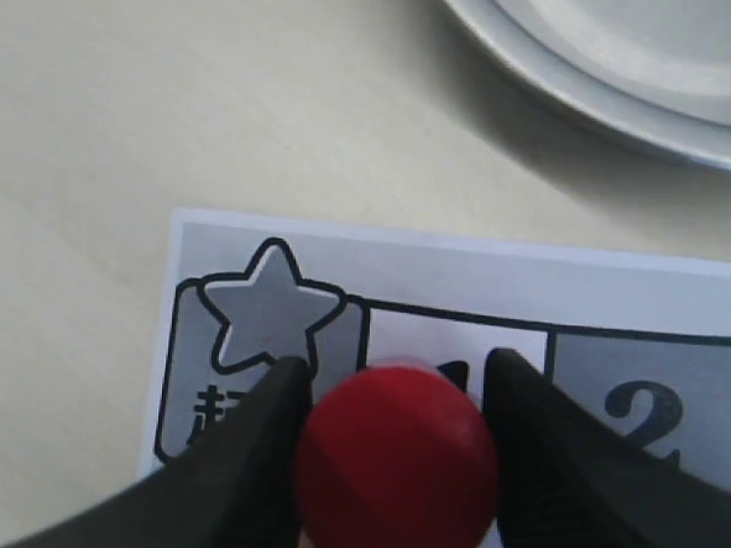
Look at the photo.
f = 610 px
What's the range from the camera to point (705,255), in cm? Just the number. 15.0
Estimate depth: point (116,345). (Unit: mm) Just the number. 168
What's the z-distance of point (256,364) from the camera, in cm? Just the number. 16.3
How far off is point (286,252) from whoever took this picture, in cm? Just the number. 16.3
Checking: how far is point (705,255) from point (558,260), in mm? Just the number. 35
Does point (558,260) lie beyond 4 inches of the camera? Yes.
